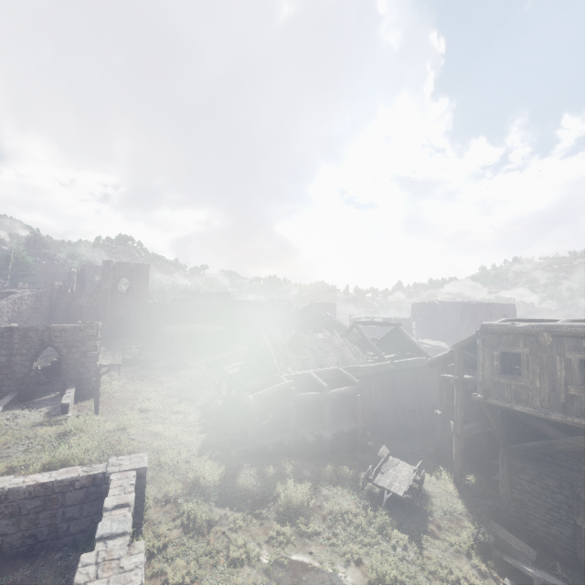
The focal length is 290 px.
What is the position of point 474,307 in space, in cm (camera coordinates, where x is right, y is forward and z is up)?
(2591, 4156, -214)

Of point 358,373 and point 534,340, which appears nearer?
point 534,340

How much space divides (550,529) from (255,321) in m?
71.1

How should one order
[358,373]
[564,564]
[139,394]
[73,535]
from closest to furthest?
[73,535] → [564,564] → [358,373] → [139,394]

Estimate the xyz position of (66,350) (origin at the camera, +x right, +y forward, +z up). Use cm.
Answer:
(-1714, 2216, -440)

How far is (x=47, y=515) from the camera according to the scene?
372 inches

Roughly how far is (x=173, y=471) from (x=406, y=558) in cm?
1027

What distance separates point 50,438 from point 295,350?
14998 mm

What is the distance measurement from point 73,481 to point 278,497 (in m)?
7.82

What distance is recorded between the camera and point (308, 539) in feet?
35.9

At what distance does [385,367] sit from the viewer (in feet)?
74.3

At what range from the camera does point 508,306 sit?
41.4m

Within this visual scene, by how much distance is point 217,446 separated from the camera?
16.2 metres

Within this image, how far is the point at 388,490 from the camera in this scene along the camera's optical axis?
1309cm

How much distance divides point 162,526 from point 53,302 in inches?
1509

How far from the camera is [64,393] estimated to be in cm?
2189

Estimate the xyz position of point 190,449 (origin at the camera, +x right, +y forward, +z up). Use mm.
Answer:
(-5488, 15750, -8441)

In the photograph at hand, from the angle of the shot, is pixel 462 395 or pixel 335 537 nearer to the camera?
pixel 335 537

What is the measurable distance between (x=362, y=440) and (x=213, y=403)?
12760mm

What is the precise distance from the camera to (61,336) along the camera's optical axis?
2206 cm

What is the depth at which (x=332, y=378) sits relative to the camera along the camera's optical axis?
20.7 meters

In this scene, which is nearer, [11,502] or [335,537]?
[11,502]

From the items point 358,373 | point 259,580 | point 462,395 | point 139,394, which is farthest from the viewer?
point 139,394
